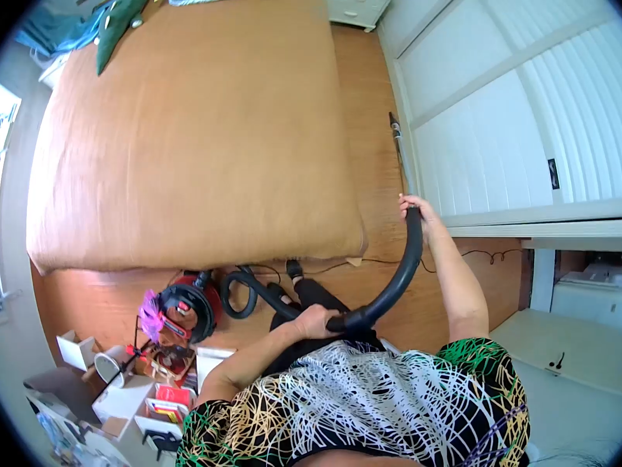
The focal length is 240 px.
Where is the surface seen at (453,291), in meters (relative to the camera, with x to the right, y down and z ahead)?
(0.280, 0.116, 0.398)

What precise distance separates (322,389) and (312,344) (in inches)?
10.78

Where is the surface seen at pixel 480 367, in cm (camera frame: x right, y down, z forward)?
(20.4, 16.6, 20.0)

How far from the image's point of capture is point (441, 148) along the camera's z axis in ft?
3.932

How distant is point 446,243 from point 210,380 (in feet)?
1.826

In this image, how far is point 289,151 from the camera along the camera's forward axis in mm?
848

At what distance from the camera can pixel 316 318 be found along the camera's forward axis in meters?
0.539

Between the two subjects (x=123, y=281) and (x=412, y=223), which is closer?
(x=412, y=223)

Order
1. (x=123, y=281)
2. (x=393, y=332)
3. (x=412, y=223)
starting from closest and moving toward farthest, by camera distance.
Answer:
(x=412, y=223), (x=123, y=281), (x=393, y=332)

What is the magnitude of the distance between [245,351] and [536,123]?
1.244 meters

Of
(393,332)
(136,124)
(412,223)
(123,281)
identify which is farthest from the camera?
(393,332)

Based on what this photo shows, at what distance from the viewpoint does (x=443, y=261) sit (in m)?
0.445

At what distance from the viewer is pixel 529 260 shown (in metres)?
1.859

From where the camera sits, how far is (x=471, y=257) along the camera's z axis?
1843 mm

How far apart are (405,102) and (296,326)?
1650 mm

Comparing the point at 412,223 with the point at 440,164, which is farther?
the point at 440,164

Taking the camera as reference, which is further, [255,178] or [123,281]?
[123,281]

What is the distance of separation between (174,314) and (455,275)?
97.2 cm

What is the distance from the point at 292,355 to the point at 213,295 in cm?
73.7

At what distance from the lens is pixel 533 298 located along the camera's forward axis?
199.7 cm

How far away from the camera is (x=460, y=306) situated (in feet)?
1.223

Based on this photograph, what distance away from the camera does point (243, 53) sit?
2.884ft

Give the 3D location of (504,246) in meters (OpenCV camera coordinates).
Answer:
(1.868, 0.130, 1.745)
